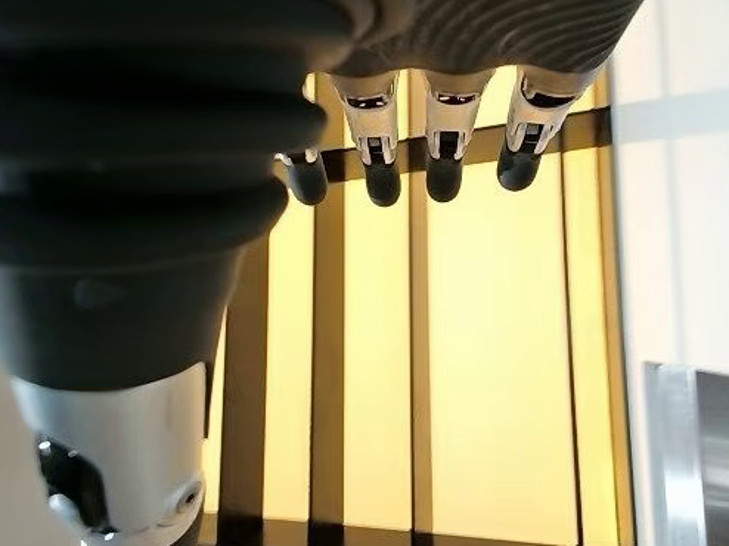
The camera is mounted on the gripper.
Between the spot at (225, 284) and the spot at (714, 256), how much farther out is the latter? In centimetres, please. Digits only. 45.6
In three-dimensional space, how far apart are the spot at (161, 219) and the spot at (173, 455)? In centimetres, please. Digits only. 3.8
How far does the spot at (459, 123) lie from the point of view of this shot? In centimetres, please. Digits only. 14.3
Compute the norm of the vector from the spot at (459, 123) to the spot at (225, 284). In centimetres, please. Digits only. 10.0
